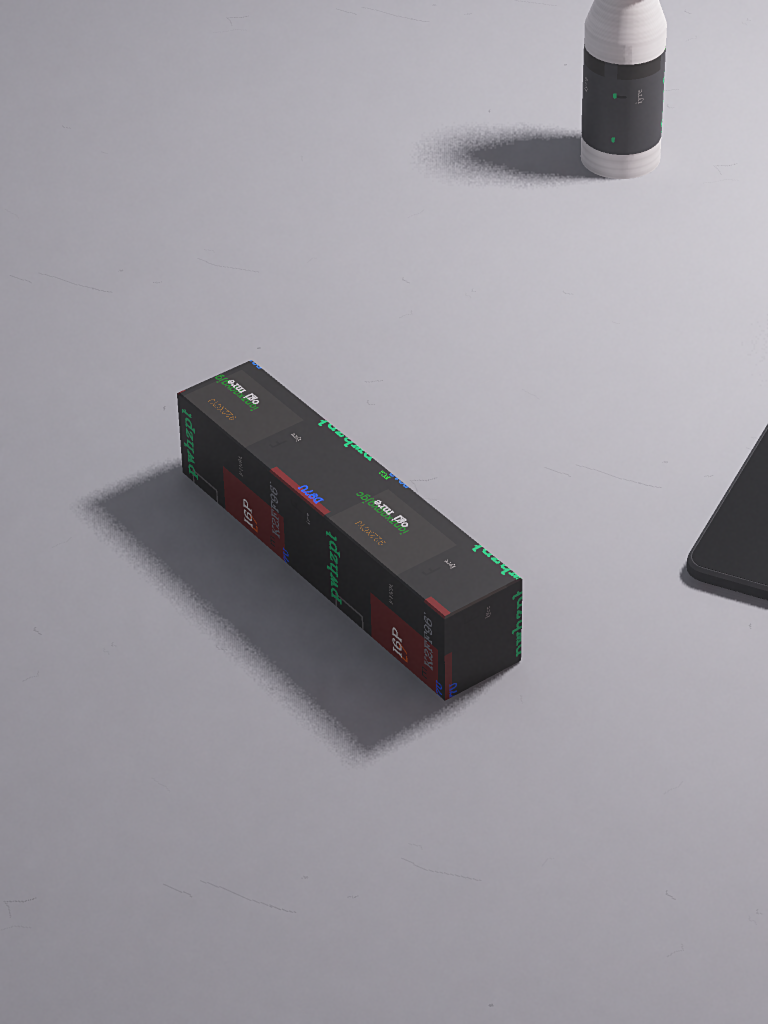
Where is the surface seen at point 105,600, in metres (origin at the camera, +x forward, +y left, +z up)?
(1.345, 0.123, -0.039)

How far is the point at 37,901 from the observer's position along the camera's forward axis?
1.20 meters

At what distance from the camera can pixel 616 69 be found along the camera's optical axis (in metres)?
1.56

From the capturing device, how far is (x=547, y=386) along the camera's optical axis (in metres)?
1.46

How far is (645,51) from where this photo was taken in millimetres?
1556

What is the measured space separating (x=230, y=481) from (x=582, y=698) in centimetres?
19.9

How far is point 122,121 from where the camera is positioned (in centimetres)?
165.5

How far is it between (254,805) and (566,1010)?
166 mm

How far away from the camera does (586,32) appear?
61.62 inches

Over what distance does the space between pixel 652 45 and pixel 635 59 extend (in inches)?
0.44

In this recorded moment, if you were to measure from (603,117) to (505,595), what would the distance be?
393 millimetres

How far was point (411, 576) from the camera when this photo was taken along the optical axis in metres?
1.28

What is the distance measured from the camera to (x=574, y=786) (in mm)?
1249

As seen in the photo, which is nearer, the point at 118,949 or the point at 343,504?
the point at 118,949

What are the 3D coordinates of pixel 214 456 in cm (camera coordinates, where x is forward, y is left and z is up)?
(137.9, 7.7, 2.5)

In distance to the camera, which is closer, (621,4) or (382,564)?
(382,564)

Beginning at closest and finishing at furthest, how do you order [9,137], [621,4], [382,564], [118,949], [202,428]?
[118,949] → [382,564] → [202,428] → [621,4] → [9,137]
